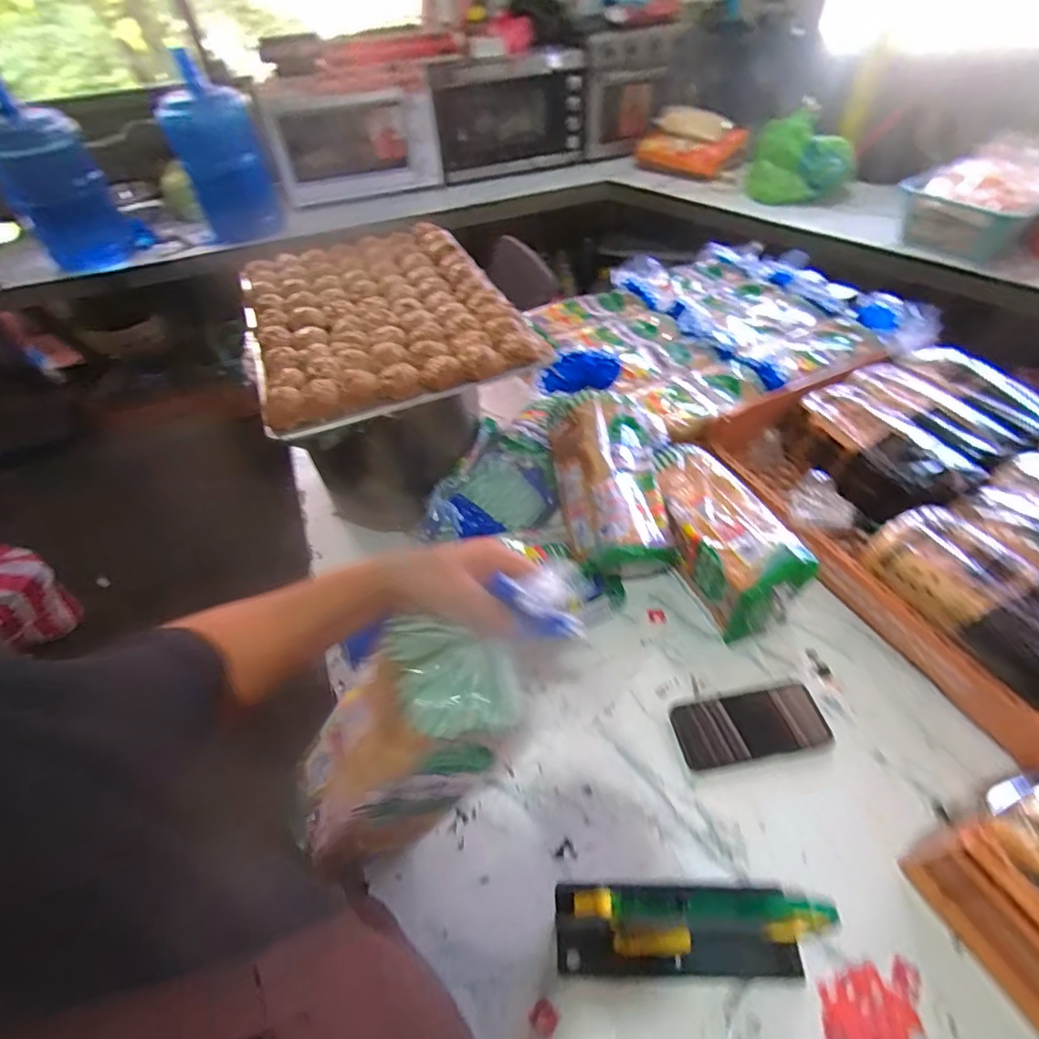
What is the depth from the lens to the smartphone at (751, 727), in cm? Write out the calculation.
Opposite edges: (677, 742), (822, 714)
Actual span across the line of sight ≈ 16.9 cm
Span in the image = √((822 - 677)² + (742 - 714)²) = 148 px
Focal length ≈ 530 px
Depth = focal length · actual span / span in the image = 530 · 16.9 / 148 = 60.5 cm
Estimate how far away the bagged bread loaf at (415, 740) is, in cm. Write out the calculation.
Opposite edges: (476, 632), (337, 864)
Actual span across the line of sight ≈ 23.8 cm
Span in the image = √((476 - 337)² + (864 - 632)²) = 270 px
Depth = focal length · actual span / span in the image = 530 · 23.8 / 270 = 46.7 cm
